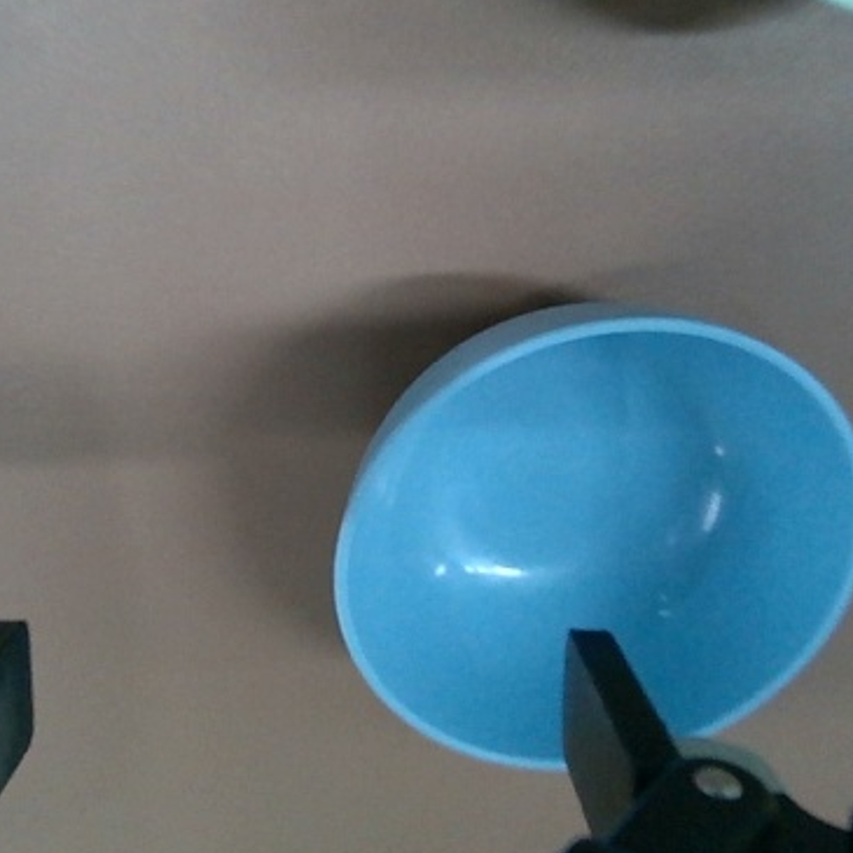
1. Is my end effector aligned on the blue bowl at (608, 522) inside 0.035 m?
No.
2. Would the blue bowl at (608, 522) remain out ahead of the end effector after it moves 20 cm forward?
No.
